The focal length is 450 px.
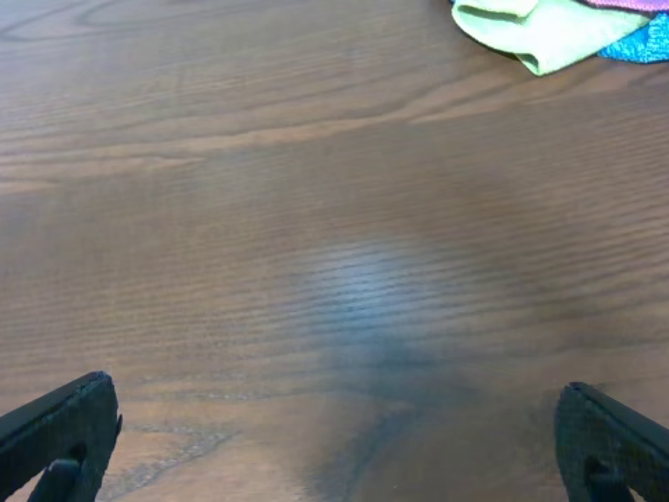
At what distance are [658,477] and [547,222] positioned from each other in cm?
18.6

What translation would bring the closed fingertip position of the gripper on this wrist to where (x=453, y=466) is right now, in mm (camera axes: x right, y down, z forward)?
(47, 50, 82)

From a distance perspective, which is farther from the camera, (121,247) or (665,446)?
(121,247)

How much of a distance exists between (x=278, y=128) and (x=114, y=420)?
243 millimetres

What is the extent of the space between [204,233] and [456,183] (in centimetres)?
14.8

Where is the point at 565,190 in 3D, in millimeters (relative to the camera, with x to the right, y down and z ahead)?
(125, -33, 245)

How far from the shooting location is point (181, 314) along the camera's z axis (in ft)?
0.77

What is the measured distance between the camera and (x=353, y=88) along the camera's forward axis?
32.2cm

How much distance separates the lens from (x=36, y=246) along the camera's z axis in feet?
0.91

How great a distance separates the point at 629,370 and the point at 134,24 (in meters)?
0.48

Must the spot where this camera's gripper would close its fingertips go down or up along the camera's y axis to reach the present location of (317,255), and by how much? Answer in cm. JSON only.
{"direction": "up", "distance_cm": 3.2}

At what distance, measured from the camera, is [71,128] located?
0.34 m

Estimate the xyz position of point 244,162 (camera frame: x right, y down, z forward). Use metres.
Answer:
(-0.058, -0.058, 0.293)

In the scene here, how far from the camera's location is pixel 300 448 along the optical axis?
0.19m

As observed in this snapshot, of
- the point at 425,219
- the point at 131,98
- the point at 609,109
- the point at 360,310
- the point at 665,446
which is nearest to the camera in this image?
the point at 665,446

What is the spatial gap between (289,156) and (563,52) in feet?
0.63

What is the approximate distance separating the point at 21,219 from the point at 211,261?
14.5 centimetres

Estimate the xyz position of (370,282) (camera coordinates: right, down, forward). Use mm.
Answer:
(18, 16, 229)

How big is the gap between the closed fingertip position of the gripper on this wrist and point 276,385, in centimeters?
11.6

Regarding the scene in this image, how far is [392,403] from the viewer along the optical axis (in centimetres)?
19.3

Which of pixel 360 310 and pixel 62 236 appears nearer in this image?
pixel 360 310

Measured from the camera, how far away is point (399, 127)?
0.958ft

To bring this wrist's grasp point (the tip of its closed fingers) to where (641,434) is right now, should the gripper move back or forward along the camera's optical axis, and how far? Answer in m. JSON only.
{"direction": "back", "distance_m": 0.024}

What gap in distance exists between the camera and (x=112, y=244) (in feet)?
0.88

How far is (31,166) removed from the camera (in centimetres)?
32.4

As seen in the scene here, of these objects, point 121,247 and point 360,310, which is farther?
point 121,247

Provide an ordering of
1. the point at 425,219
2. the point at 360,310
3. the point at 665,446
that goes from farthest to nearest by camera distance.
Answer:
the point at 425,219, the point at 360,310, the point at 665,446
